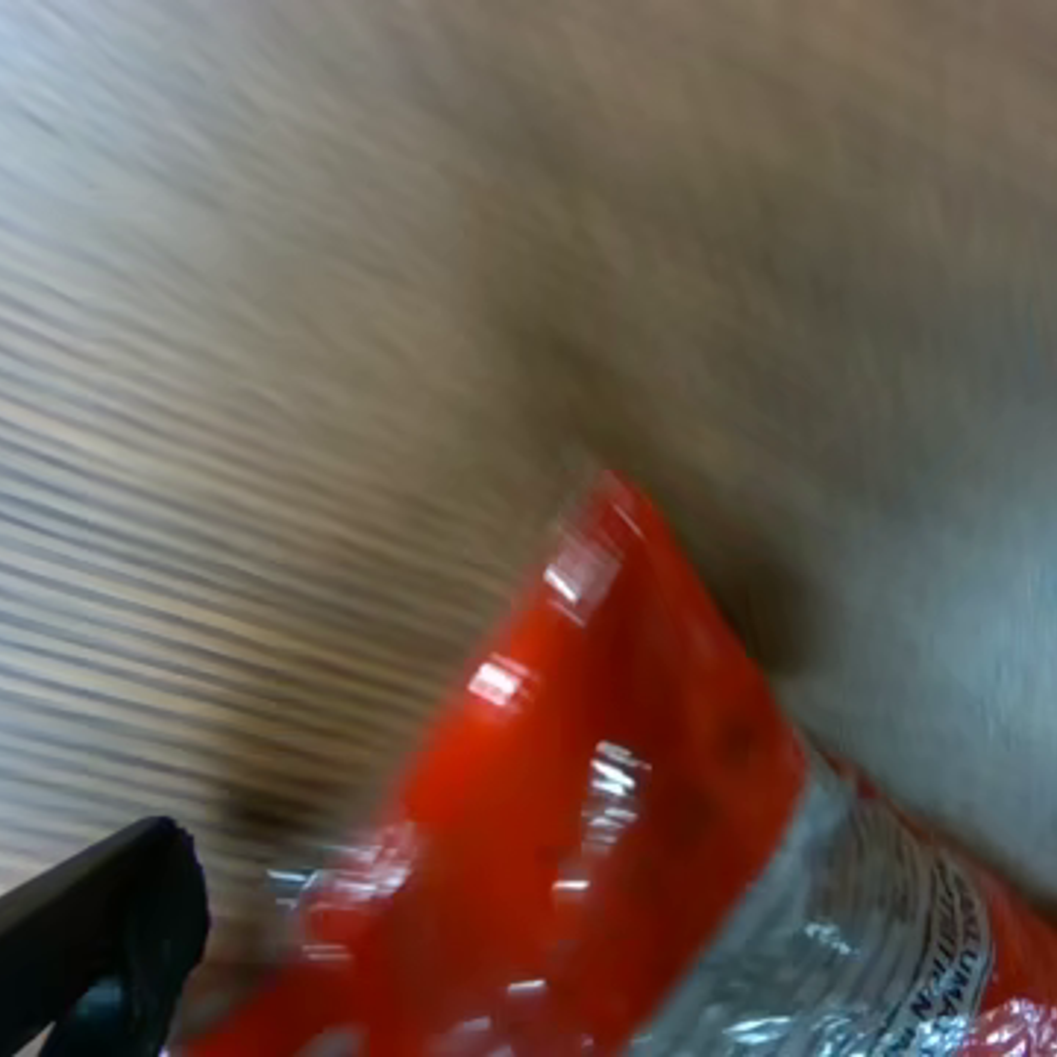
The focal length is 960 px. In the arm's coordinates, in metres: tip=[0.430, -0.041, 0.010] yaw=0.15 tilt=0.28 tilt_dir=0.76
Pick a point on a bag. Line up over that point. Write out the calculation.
Bag: pixel (635, 882)
Going straight down, the gripper lands at: (632, 834)
Offset right in the picture ~ 0.000 m
Offset up in the picture ~ -0.005 m
Picture right, in the arm's axes = (cos(yaw), sin(yaw)) = (cos(0.15), sin(0.15)) = (0.989, 0.149)
Picture up, in the arm's axes = (-sin(yaw), cos(yaw)) = (-0.149, 0.989)
Move = offset right * picture right + offset up * picture up = 0.000 * (0.989, 0.149) + (-0.005) * (-0.149, 0.989) = (0.001, -0.005) m
New position = tip + move = (0.430, -0.041) + (0.001, -0.005) = (0.431, -0.046) m
Distance to move = sqrt(0.001**2 + (-0.005)**2) = 0.005 m
Lined up before moving (within 0.02 m)? 0.005 < 0.02, so yes
